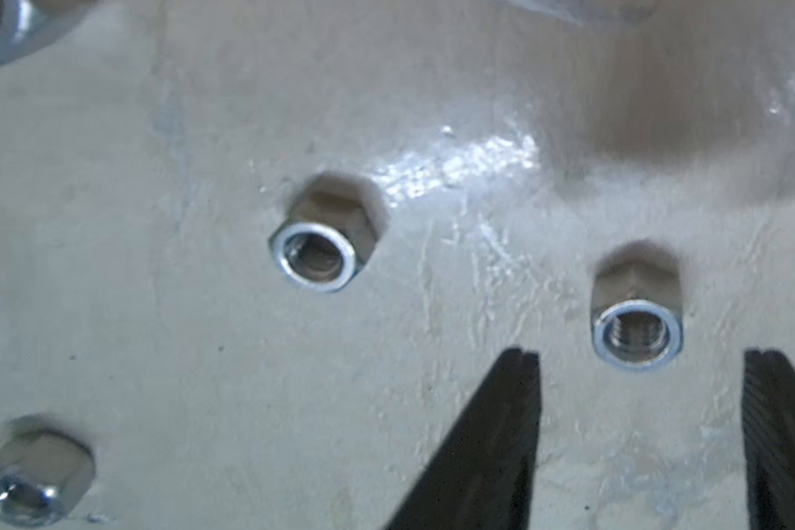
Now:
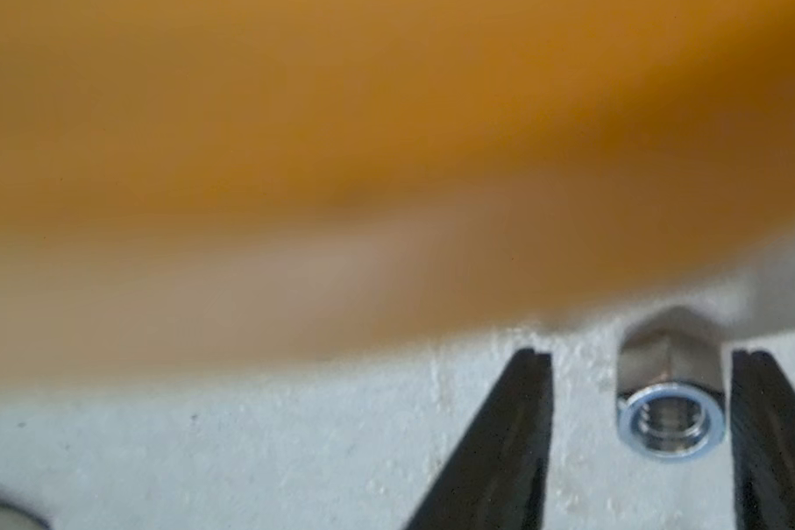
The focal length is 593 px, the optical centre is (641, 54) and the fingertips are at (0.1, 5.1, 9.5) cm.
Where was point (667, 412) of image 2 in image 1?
[634, 330]
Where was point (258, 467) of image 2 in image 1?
[274, 394]
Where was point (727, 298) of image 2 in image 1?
[677, 232]
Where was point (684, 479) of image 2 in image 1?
[641, 400]
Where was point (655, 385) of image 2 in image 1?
[623, 302]
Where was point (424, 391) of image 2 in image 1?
[417, 322]
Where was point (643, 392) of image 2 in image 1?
[613, 307]
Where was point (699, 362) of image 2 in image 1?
[664, 290]
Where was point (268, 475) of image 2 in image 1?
[283, 401]
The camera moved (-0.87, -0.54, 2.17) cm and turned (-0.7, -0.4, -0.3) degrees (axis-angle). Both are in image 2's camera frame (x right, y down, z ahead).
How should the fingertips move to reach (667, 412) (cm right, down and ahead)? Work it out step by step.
Same point in image 1: (634, 330)
Lens distortion: small
Without the rotation = (634, 330) rotated by (0.7, 0.4, 0.3) degrees = (637, 321)
Parallax in y = 321 - 412 = -91 px
Pixels from centre = 321 - 54 = 267 px
Depth = (focal length · move down - pixels from centre · move ahead) / parallax = (593 · (-0.54) - 267 · 2.17) / (-91) = (-320.22 - 579.39) / (-91) = -899.61 / (-91) = 9.9 cm
Right of the camera ≈ 0.4 cm
Down from the camera ≈ 5.6 cm
Offset = (right, down, depth) - fingertips = (0.4, 5.6, 9.9) - (0.1, 5.1, 9.5) = (0.3, 0.5, 0.4) cm
Between the fingers? yes
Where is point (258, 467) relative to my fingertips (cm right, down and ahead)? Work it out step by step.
Same point in image 1: (274, 394)
Lens distortion: small
Without the rotation = (274, 394) rotated by (0.7, 0.4, 0.3) degrees = (280, 381)
Parallax in y = 381 - 467 = -86 px
Pixels from centre = 381 - 54 = 327 px
Depth = (focal length · move down - pixels from centre · move ahead) / parallax = (593 · (-0.54) - 327 · 2.17) / (-86) = (-320.22 - 709.59) / (-86) = -1029.81 / (-86) = 12.0 cm
Right of the camera ≈ -7.8 cm
Down from the camera ≈ 7.8 cm
Offset = (right, down, depth) - fingertips = (-7.8, 7.8, 12.0) - (0.1, 5.1, 9.5) = (-7.9, 2.7, 2.5) cm
Between the fingers? no
